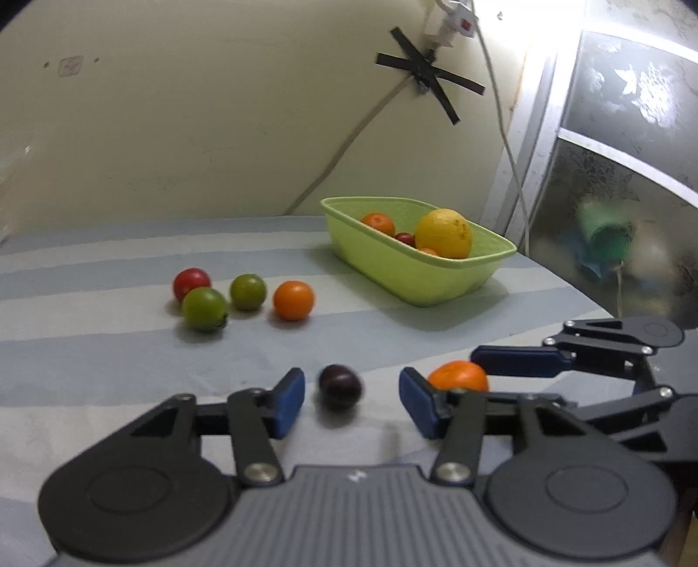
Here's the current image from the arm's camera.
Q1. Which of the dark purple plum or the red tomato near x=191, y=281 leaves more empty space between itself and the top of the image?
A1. the dark purple plum

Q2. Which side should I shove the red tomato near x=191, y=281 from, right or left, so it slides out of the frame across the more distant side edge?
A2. left

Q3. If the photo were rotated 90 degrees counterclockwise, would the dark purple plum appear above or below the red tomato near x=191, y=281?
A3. above

